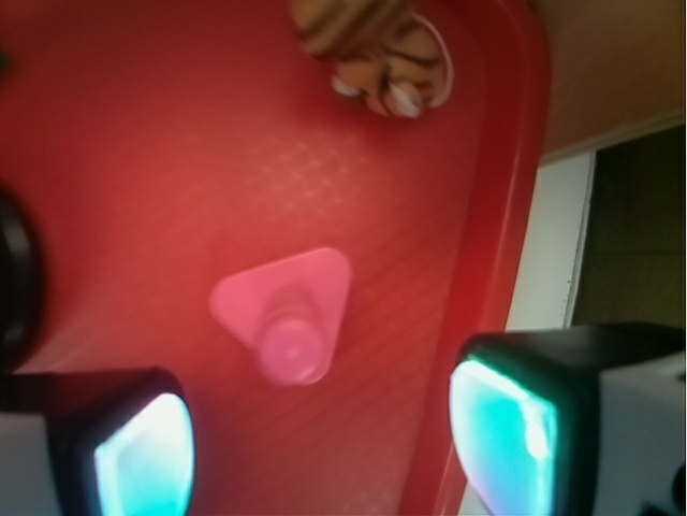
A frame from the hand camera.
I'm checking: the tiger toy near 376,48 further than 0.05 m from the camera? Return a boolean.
true
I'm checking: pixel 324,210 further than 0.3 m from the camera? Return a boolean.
false
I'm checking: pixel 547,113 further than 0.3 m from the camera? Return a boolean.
false
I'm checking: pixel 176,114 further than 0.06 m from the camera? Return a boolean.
true
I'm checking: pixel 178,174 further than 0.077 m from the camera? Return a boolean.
true
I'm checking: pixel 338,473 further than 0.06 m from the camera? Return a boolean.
true
